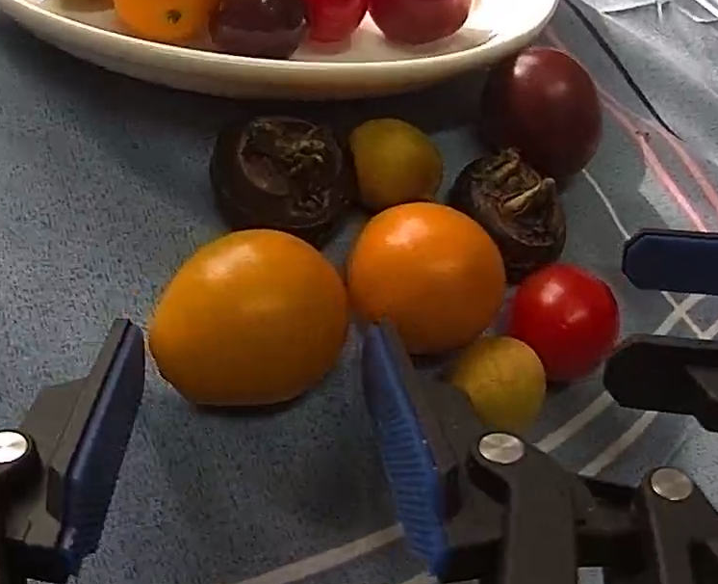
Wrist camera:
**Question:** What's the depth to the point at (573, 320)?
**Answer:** Roughly 0.136m.

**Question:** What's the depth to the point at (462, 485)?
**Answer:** Roughly 0.081m.

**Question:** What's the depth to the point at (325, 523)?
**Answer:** Roughly 0.123m.

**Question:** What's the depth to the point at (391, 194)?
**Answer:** Roughly 0.150m.

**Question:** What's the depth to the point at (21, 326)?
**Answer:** Roughly 0.122m.

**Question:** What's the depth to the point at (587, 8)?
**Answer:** Roughly 0.247m.

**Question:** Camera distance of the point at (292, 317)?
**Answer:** Roughly 0.112m.

